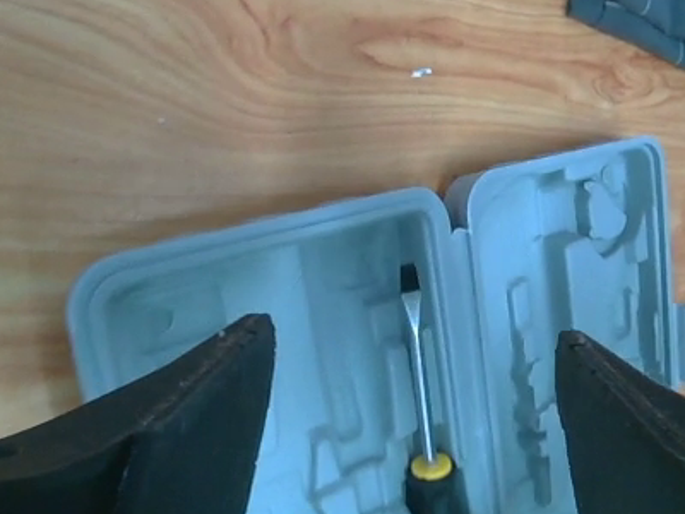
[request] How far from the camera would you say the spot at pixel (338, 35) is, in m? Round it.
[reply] 0.22
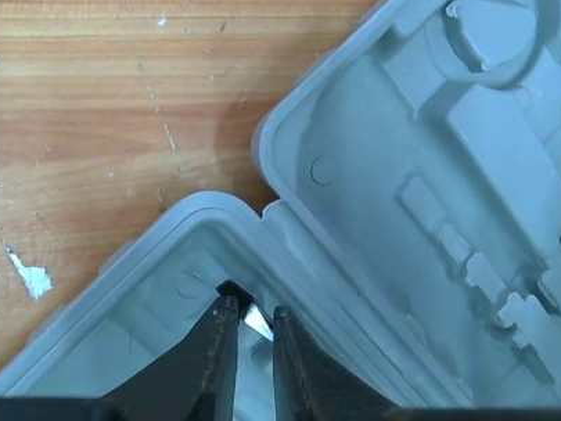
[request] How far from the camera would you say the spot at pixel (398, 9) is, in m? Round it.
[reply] 0.16
